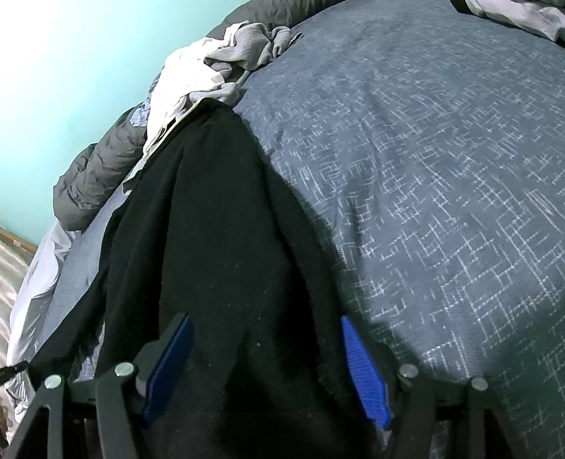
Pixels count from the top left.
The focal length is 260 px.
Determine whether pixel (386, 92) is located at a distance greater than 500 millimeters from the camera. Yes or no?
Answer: no
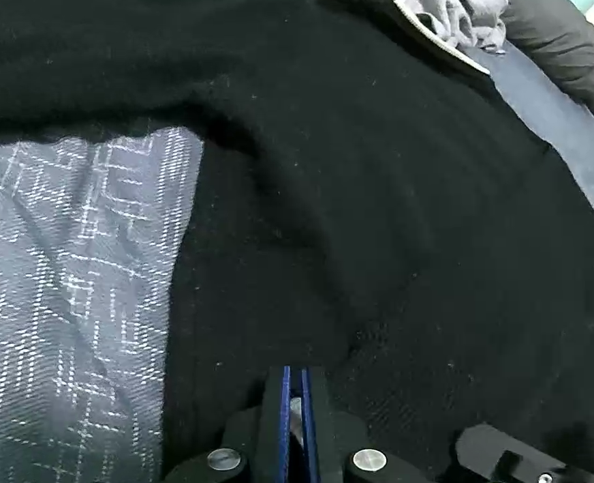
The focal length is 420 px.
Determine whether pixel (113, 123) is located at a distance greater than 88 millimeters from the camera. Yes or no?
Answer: yes
